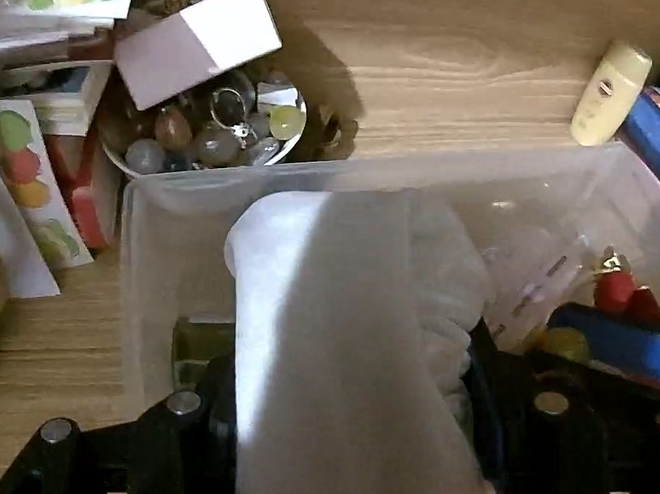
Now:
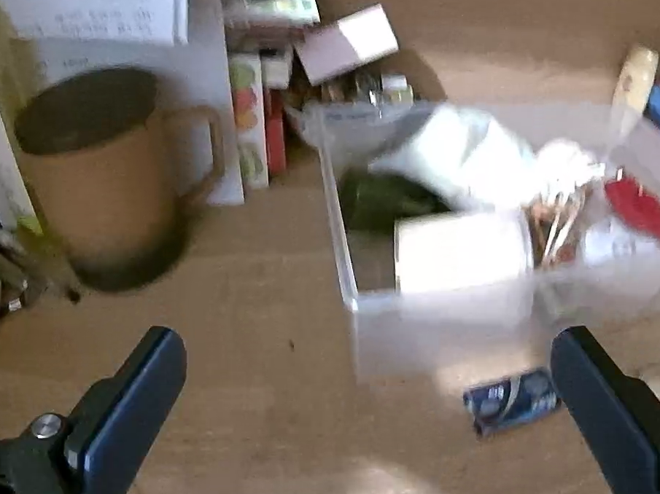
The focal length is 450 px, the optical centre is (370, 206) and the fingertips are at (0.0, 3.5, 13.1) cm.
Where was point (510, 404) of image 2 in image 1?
out of view
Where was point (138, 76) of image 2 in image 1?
out of view
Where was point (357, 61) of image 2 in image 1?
[213, 71]
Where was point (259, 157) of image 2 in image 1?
[68, 234]
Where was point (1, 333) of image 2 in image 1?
out of view
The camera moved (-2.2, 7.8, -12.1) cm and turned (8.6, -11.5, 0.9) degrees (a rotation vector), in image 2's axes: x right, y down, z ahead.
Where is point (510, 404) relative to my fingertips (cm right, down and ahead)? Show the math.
Same point in image 1: out of view, so can't triangulate
Estimated depth: about 20.1 cm
Right of the camera: about 6.9 cm
Down from the camera: about 9.9 cm
Offset = (right, down, depth) - fingertips = (6.9, 9.9, 20.1) - (0.0, 3.5, 13.1) = (6.9, 6.4, 7.0) cm
Between the fingers? no
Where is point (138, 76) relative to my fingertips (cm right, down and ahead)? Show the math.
Same point in image 1: out of view, so can't triangulate
Estimated depth: about 23.0 cm
Right of the camera: about -13.5 cm
Down from the camera: about -7.6 cm
Offset = (right, down, depth) - fingertips = (-13.5, -7.6, 23.0) - (0.0, 3.5, 13.1) = (-13.5, -11.1, 9.9) cm
Between the fingers? no
